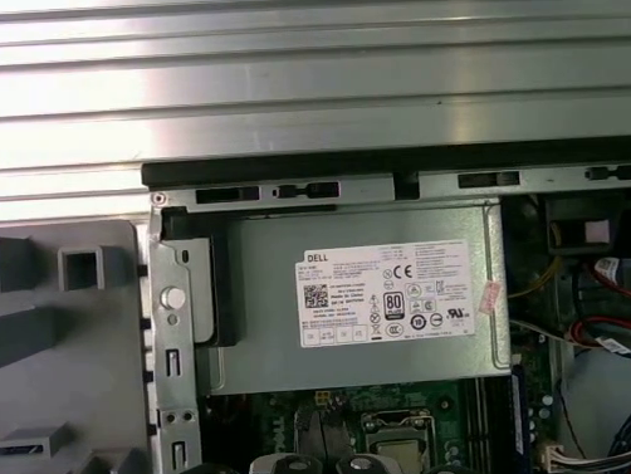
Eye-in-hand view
### checking depth order, the spot at pixel (10, 123) or the spot at pixel (421, 262) nearer the camera?
spot at pixel (421, 262)

### Out of the spot at pixel (431, 138) and the spot at pixel (382, 253), which is closer in?
spot at pixel (382, 253)

### Judging from the image, how far is the spot at pixel (10, 123) from the spot at pixel (30, 125) in cm? Number only.
1.5

### Between the spot at pixel (296, 8) and the spot at pixel (382, 253), what's the distance in cm? Number only.
24.8

